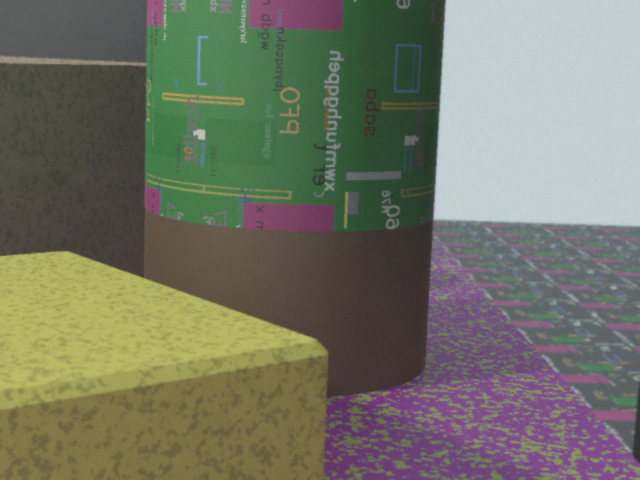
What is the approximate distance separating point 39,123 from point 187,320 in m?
0.15

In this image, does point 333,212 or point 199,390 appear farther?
point 333,212

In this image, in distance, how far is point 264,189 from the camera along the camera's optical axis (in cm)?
26.1

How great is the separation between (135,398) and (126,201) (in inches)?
8.46

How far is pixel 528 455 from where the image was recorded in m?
0.23

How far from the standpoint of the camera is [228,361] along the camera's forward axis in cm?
17.8

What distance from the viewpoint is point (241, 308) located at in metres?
0.27

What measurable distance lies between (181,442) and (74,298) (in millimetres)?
53

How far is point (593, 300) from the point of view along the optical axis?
3.34 metres

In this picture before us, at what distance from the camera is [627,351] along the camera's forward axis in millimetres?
2757

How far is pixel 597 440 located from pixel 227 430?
102 mm

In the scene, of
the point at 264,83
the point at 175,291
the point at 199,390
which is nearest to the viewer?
the point at 199,390

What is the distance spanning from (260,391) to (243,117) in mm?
94

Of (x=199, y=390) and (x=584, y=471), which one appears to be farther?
(x=584, y=471)

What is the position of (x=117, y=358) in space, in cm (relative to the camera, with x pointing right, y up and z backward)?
(-3.1, -1.8, -17.4)

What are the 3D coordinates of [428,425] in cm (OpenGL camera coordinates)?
(2.4, -4.1, -25.2)

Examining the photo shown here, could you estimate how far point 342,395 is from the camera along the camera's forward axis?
0.27 metres

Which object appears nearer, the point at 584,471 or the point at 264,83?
the point at 584,471

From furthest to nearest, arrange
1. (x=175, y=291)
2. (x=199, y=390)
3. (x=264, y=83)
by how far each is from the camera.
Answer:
(x=264, y=83) → (x=175, y=291) → (x=199, y=390)

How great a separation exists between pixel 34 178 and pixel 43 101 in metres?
0.02

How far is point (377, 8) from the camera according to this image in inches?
10.19

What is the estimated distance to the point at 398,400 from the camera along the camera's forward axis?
270mm

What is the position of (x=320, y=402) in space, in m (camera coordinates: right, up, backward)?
(0.000, -0.027, -0.190)
